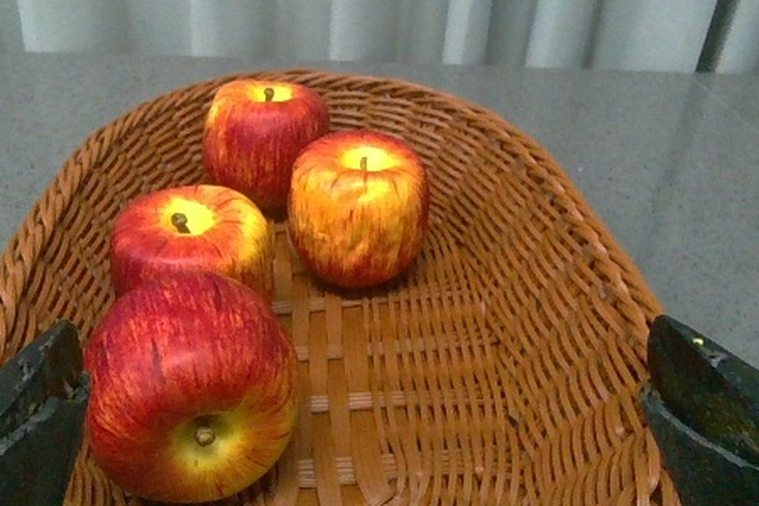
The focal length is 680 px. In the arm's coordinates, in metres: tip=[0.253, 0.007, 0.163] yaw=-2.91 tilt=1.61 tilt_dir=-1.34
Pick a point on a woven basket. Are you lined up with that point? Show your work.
Woven basket: pixel (474, 442)
Going straight down, the gripper lands: below the picture
Error right in the picture ≈ 0.063 m
Error up in the picture ≈ 0.100 m
Picture right, in the arm's axes = (cos(yaw), sin(yaw)) = (cos(-2.91), sin(-2.91)) = (-0.973, -0.230)
Picture up, in the arm's axes = (-sin(yaw), cos(yaw)) = (0.230, -0.973)
Move = error right × picture right + error up × picture up = 0.063 × (-0.973, -0.230) + 0.100 × (0.230, -0.973) = (-0.038, -0.112) m
Goal = tip + move = (0.253, 0.007) + (-0.038, -0.112) = (0.215, -0.105) m
Length of the move = √((-0.038)² + (-0.112)²) = 0.118 m
Lined up (within 0.02 m)? 0.118 ≥ 0.02, so no
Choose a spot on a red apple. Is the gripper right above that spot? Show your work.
Red apple: pixel (188, 354)
Going straight down, the gripper lands: below the picture
Error right in the picture ≈ -0.038 m
Error up in the picture ≈ 0.072 m
Picture right, in the arm's axes = (cos(yaw), sin(yaw)) = (cos(-2.91), sin(-2.91)) = (-0.973, -0.230)
Picture up, in the arm's axes = (-sin(yaw), cos(yaw)) = (0.230, -0.973)
Move = error right × picture right + error up × picture up = -0.038 × (-0.973, -0.230) + 0.072 × (0.230, -0.973) = (0.054, -0.061) m
Goal = tip + move = (0.253, 0.007) + (0.054, -0.061) = (0.307, -0.054) m
Length of the move = √(0.054² + (-0.061)²) = 0.081 m
Lined up (within 0.02 m)? 0.081 ≥ 0.02, so no
